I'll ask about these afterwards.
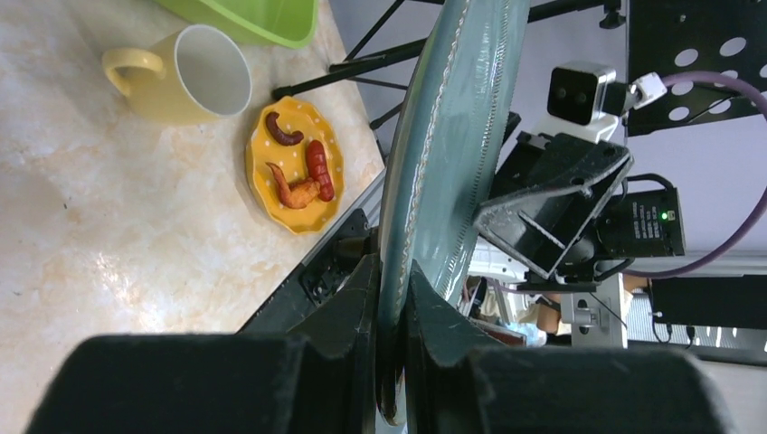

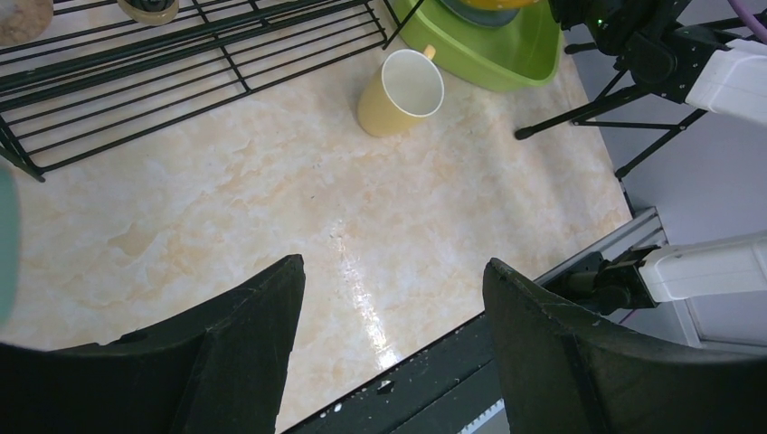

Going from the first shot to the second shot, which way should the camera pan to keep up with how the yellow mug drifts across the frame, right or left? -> right
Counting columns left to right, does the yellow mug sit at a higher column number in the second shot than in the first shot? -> yes
